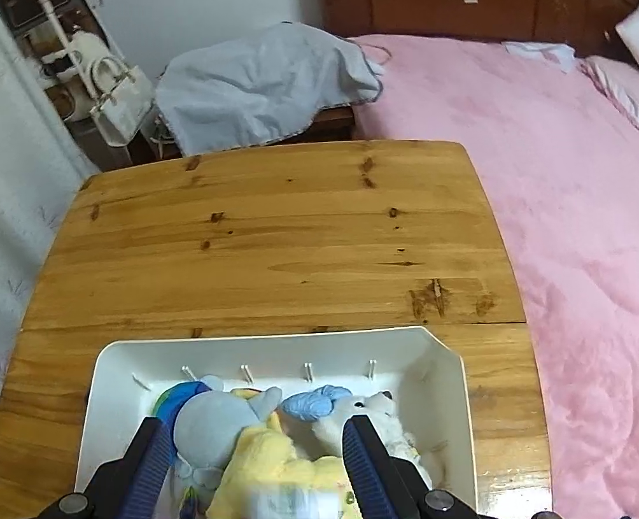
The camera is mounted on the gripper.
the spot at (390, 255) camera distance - 47.8cm
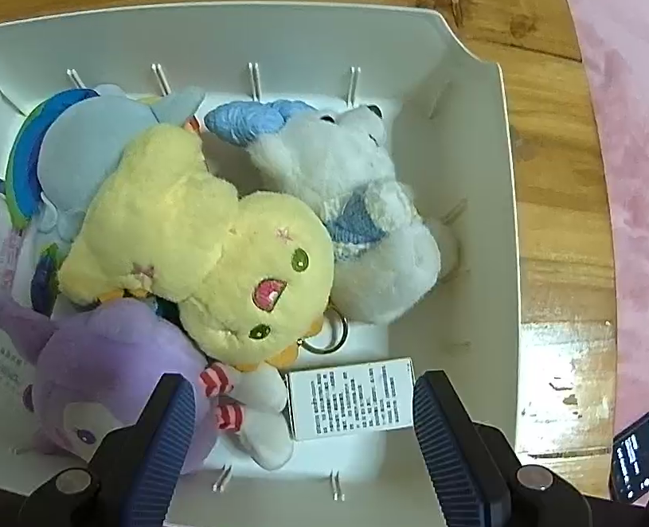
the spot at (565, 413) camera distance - 27.4cm
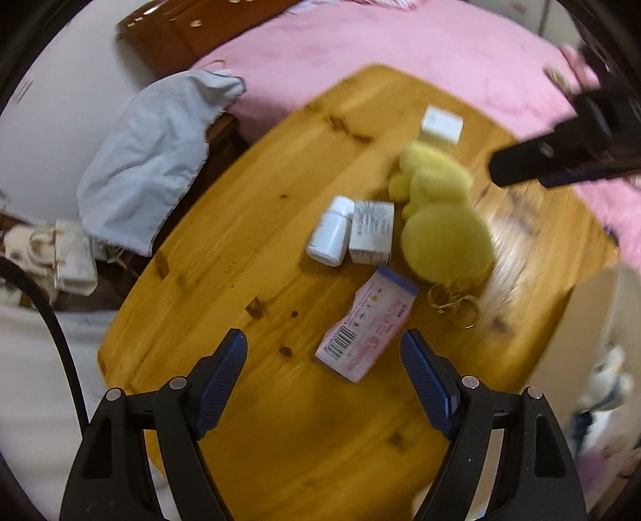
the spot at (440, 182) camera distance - 16.5cm
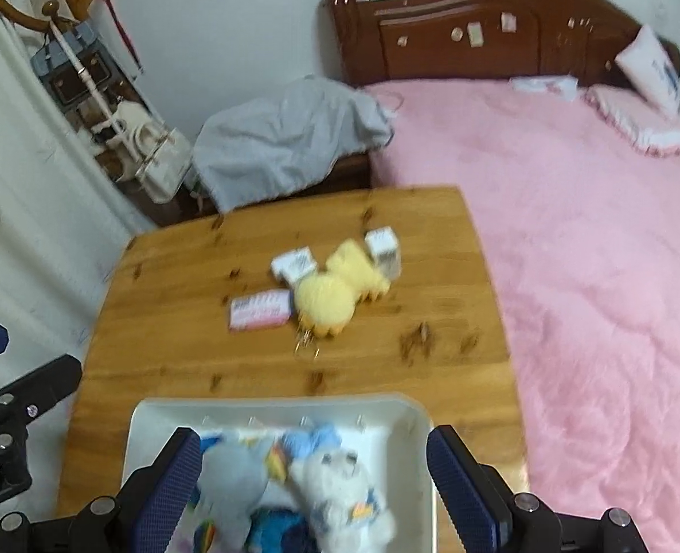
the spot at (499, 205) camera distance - 78.0cm
